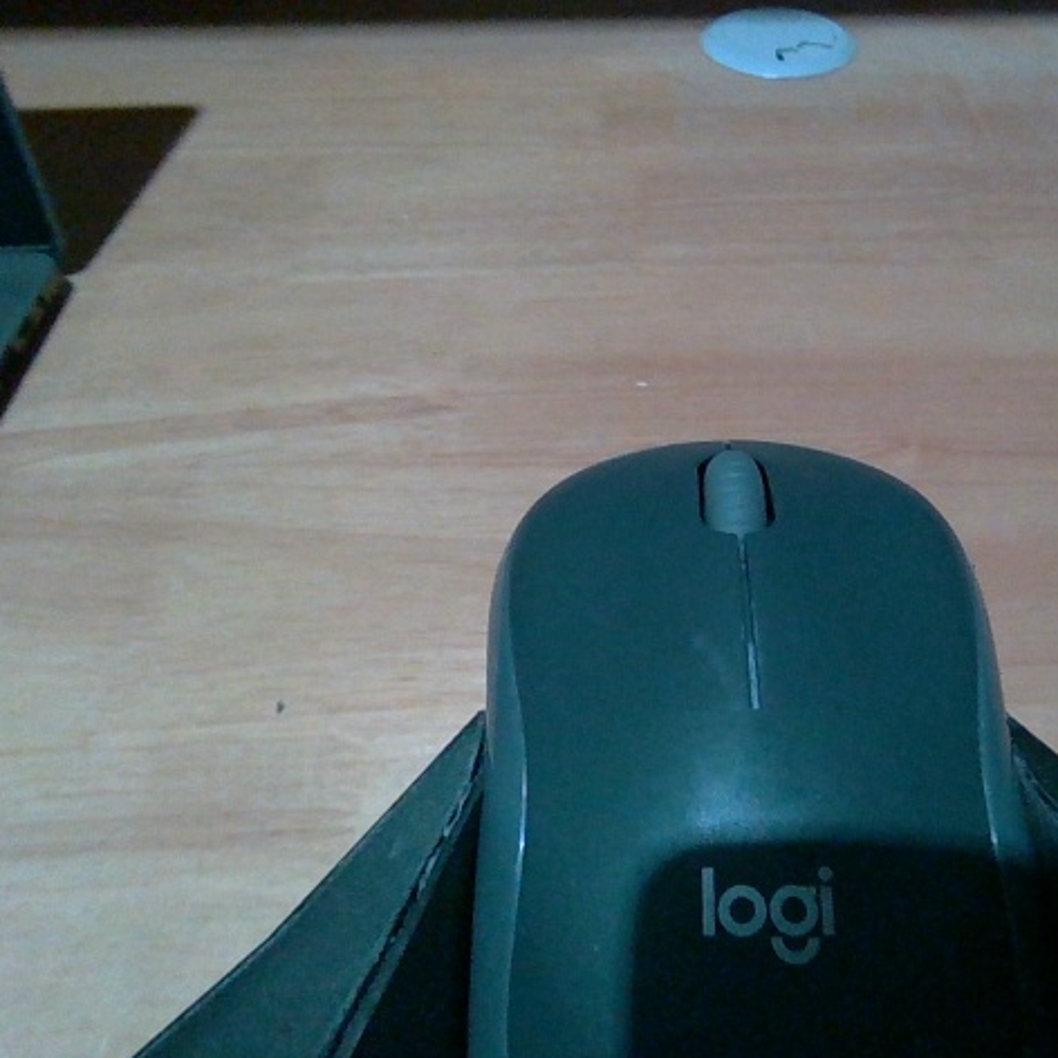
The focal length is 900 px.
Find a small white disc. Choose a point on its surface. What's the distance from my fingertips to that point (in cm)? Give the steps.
Where the fingertips would meet: pixel (729, 749), depth: about 10.0 cm
Small white disc: pixel (776, 39), depth: about 38.7 cm
Forward = object depth - fingertip depth = 38.7 - 10.0 = 28.7 cm
Right of the fingertips: about 4.3 cm
Down from the fingertips: about -24.5 cm
Distance = sqrt(forward^2 + right^2 + down^2) = sqrt(28.7^2 + 4.3^2 + (-24.5)^2) = 38.0 cm
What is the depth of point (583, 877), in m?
0.074
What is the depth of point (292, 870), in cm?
15.6
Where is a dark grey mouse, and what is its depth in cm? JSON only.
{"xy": [747, 765], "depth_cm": 7.7}
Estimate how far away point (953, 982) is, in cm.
7.0
